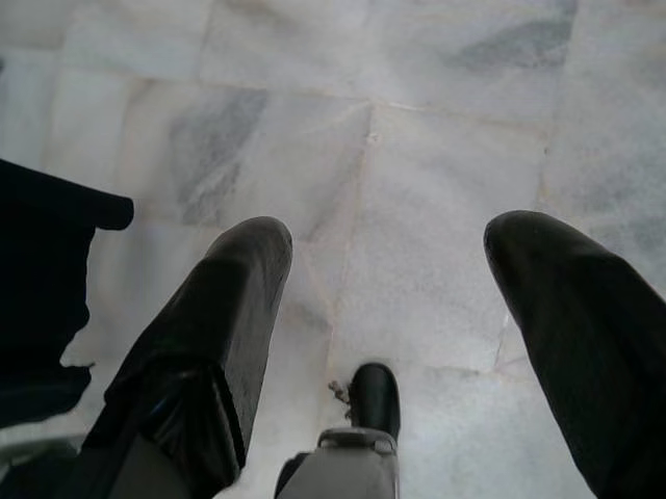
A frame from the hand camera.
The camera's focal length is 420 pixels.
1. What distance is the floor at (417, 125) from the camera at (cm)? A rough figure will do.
66 centimeters.
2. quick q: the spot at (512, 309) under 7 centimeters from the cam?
No.
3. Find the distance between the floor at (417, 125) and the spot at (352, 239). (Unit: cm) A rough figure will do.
Just about 21 centimeters.
